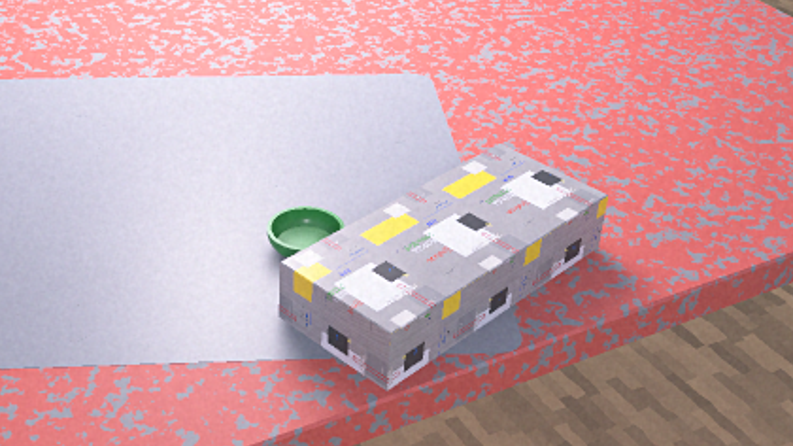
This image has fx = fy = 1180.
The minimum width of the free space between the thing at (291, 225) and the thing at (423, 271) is 1.8 cm.
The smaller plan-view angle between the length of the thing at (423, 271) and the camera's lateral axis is 48 degrees.
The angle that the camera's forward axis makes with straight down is 56 degrees.
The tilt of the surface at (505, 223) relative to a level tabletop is 0 degrees.
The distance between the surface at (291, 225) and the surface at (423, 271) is 13.6 cm.
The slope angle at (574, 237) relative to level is 90 degrees.
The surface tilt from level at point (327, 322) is 90 degrees.
